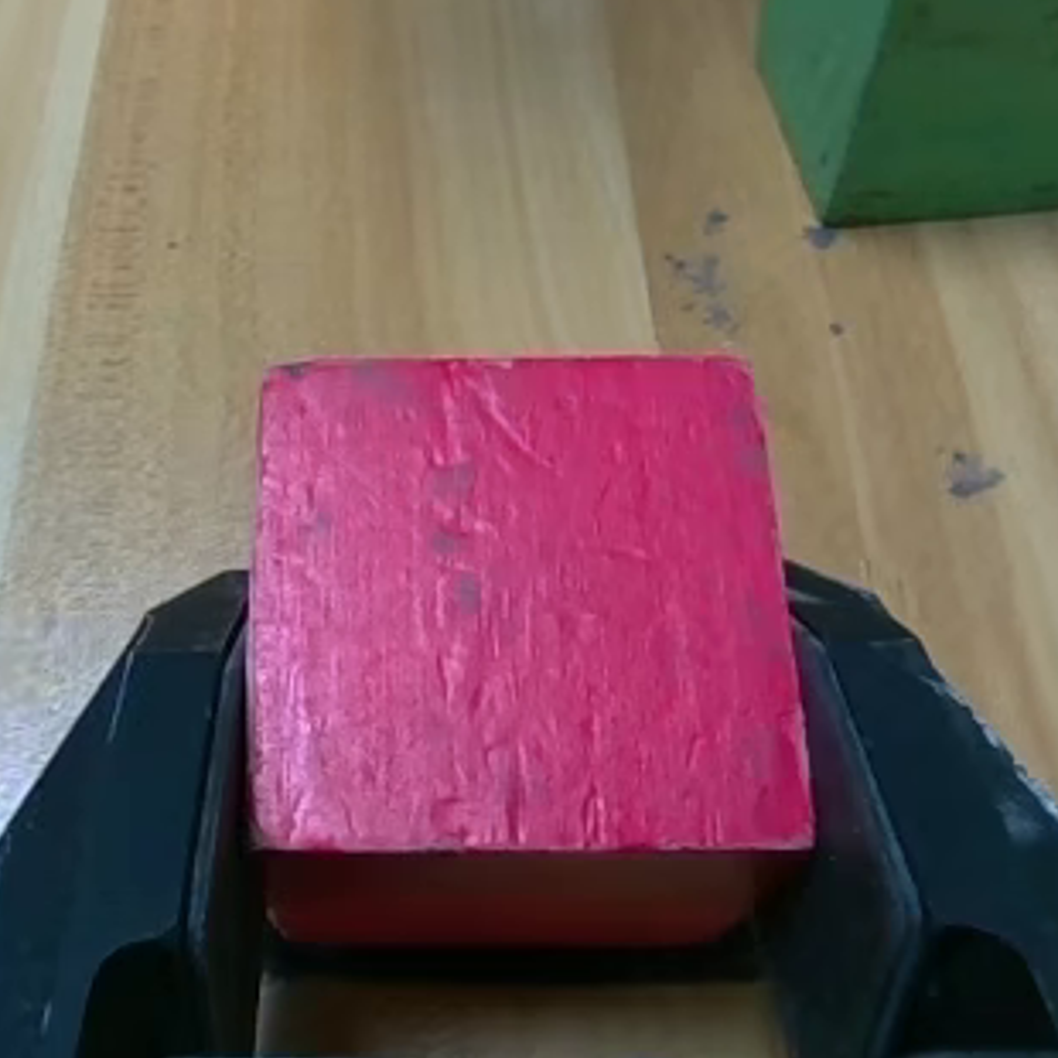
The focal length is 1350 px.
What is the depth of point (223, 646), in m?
0.11
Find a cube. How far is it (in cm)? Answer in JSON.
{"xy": [517, 636], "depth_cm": 10.6}
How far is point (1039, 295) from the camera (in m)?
0.18
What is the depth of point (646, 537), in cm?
10.8
